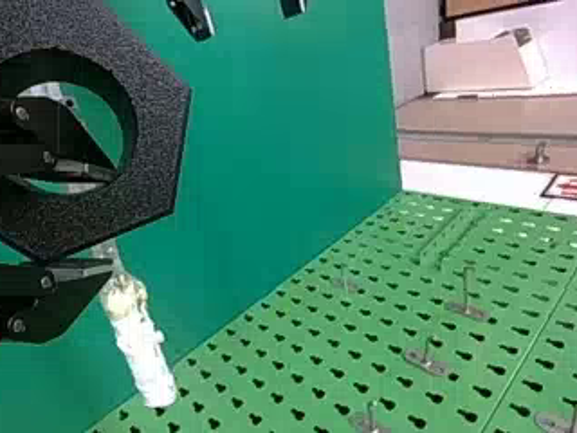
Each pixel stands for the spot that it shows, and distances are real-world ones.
<question>Please determine how far apart the spot at pixel (192, 85) and the spot at pixel (568, 394) are.</question>
<answer>Around 0.763 m, point to point.</answer>
<question>Camera-to-spot at pixel (192, 85) range?</question>
<answer>The camera is 0.699 m from the spot at pixel (192, 85).</answer>
<question>How far back from the lens is the spot at pixel (487, 110)?</question>
<answer>The camera is 2.073 m from the spot at pixel (487, 110).</answer>
